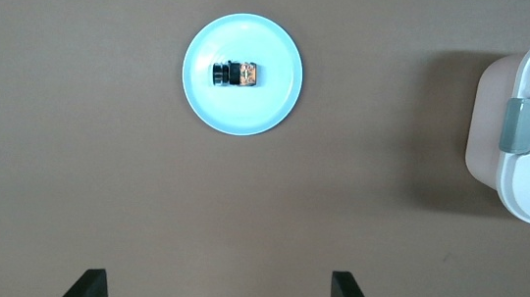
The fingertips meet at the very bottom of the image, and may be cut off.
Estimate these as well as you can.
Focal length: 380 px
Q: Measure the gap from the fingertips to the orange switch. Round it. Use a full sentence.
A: Distance from the claw tips to the orange switch is estimated at 0.45 m.
